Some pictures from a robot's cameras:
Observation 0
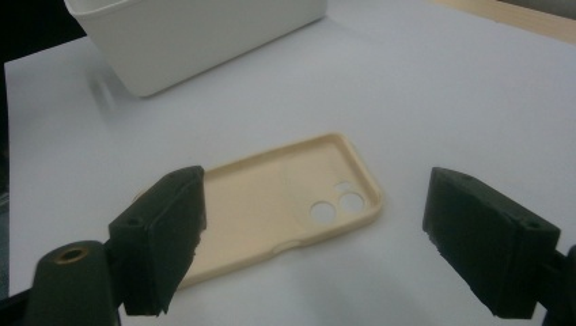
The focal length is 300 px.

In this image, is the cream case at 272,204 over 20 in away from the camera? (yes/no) no
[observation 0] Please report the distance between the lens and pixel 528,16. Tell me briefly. About 14.3 in.
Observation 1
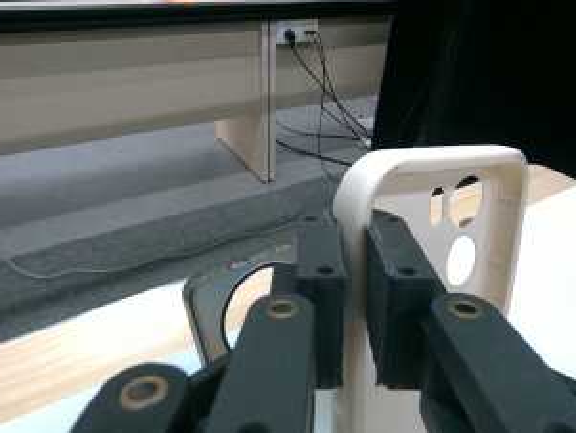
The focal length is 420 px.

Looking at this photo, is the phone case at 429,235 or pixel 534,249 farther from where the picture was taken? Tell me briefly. Pixel 534,249.
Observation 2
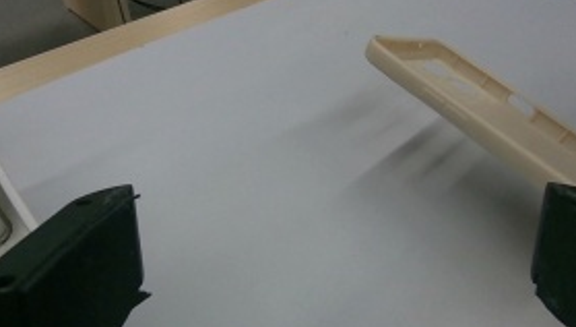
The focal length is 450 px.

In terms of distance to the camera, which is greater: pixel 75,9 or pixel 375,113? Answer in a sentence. That would be pixel 75,9.
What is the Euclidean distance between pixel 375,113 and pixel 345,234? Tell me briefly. About 4.8 in.
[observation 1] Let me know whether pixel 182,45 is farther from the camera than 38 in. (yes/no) yes
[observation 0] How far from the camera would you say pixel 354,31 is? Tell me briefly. 13.8 in from the camera.
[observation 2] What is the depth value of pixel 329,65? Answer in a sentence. The depth is 15.5 in.
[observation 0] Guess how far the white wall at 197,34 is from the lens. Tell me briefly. Estimated at 11.7 in.
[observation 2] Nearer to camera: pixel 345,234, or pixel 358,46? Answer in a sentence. I'd say pixel 345,234.
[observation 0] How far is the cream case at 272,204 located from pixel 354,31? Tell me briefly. 9.8 in
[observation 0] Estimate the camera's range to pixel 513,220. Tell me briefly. About 2.6 in from the camera.
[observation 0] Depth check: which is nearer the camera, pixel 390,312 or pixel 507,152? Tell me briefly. Pixel 390,312, I think.
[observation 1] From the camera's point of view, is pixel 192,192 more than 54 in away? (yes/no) yes
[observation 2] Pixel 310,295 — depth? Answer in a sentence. That's 9.0 in.
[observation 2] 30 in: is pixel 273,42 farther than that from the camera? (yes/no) no
